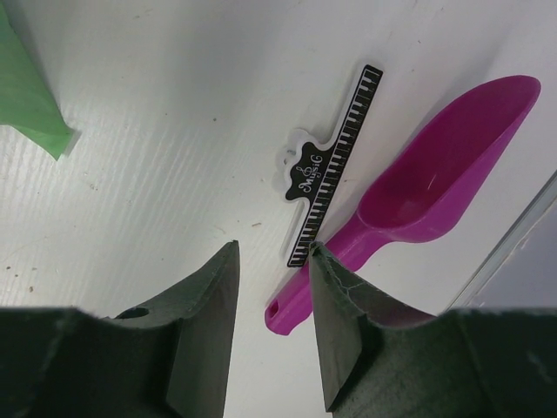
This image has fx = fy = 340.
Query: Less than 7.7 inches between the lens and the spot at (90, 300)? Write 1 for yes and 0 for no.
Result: 0
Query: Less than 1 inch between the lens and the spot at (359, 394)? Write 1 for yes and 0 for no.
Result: 0
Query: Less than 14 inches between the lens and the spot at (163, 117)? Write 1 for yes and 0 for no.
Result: 1
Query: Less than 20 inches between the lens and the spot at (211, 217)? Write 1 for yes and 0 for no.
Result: 1
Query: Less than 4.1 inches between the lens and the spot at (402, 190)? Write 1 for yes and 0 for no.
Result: 0
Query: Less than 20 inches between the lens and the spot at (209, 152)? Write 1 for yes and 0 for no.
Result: 1
